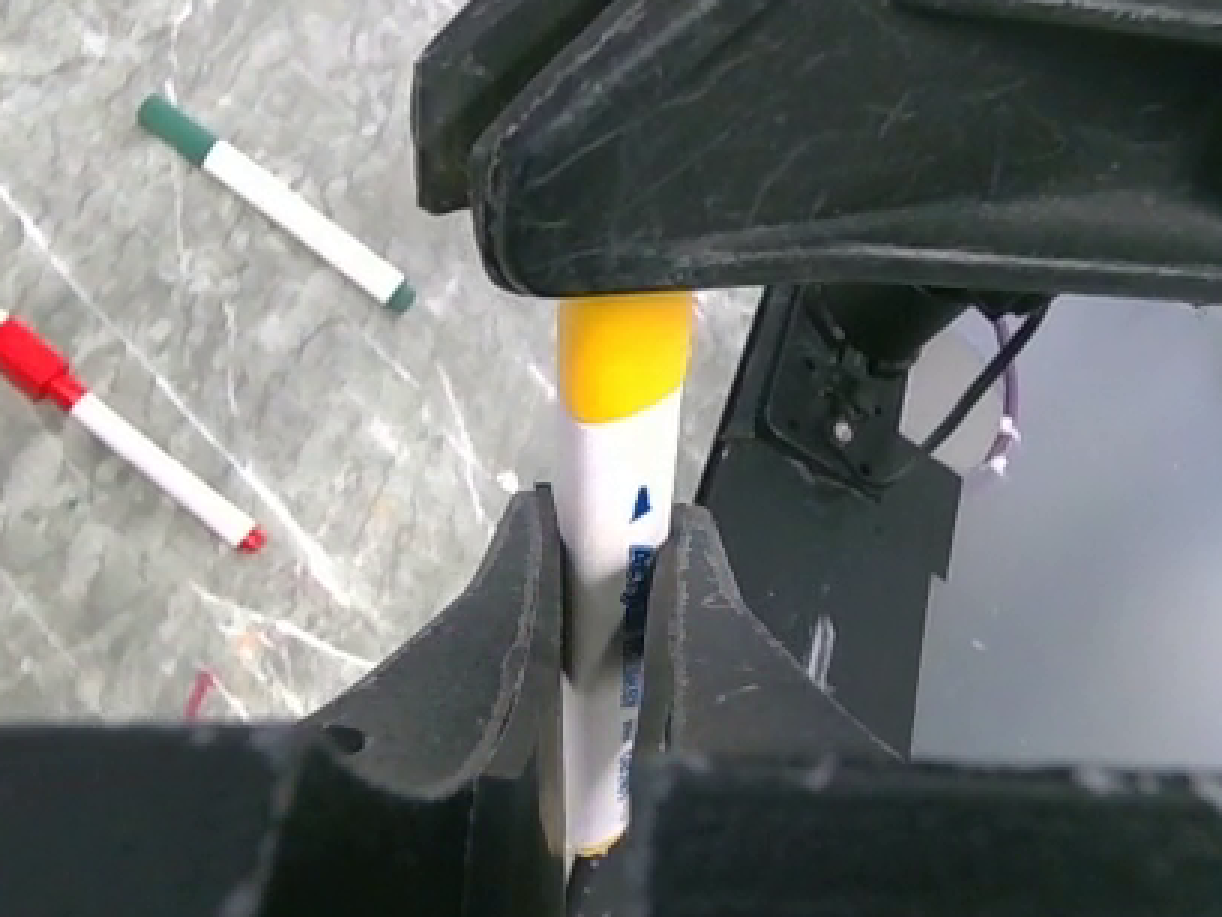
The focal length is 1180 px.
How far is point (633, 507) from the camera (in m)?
0.12
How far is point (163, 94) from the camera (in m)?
0.45
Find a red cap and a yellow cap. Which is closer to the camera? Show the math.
Red cap: pixel (10, 349), depth ≈ 35.8 cm
Yellow cap: pixel (624, 343), depth ≈ 10.9 cm
Depths: 10.9 < 35.8
Closer to the camera: yellow cap
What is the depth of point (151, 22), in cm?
46.8
